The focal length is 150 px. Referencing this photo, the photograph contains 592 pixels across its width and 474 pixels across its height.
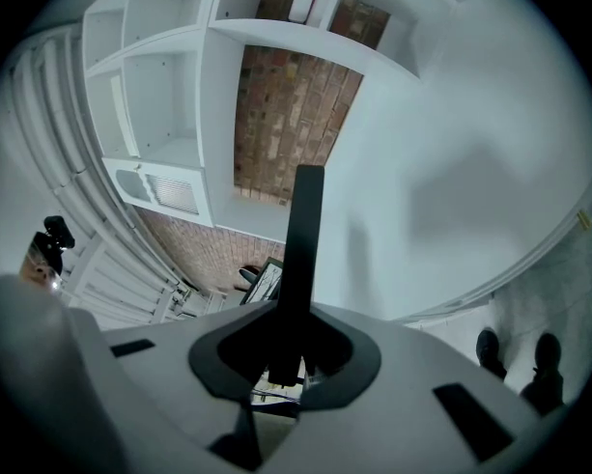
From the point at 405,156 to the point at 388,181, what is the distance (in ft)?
0.218

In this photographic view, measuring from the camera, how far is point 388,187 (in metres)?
0.298

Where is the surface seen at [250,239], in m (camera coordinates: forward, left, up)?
(1.279, 0.408, -0.027)

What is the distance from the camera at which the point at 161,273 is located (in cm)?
181.4

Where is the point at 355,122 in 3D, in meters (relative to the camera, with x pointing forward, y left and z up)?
(0.443, -0.229, 0.431)

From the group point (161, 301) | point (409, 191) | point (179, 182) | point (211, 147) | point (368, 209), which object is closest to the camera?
point (409, 191)

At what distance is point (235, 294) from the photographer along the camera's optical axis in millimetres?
2500

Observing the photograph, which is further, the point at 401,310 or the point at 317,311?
the point at 401,310

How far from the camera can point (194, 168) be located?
1.329ft

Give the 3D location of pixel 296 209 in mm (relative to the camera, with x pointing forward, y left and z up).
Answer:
(92, 0, 18)

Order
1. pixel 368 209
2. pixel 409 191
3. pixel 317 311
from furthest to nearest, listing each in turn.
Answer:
pixel 368 209, pixel 409 191, pixel 317 311

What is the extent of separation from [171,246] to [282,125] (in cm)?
209.4

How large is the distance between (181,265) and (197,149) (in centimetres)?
255.4

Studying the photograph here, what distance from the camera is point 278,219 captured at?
30.28 inches

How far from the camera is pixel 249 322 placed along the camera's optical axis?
2.79 inches

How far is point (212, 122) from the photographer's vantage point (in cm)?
35.2

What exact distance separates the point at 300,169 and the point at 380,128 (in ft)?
1.467

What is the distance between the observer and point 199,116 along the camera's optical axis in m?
0.284

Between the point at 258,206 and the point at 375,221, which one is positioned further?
the point at 258,206

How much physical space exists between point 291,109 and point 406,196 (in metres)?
0.574

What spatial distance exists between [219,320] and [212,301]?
3.839 metres

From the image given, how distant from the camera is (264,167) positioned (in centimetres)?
72.8
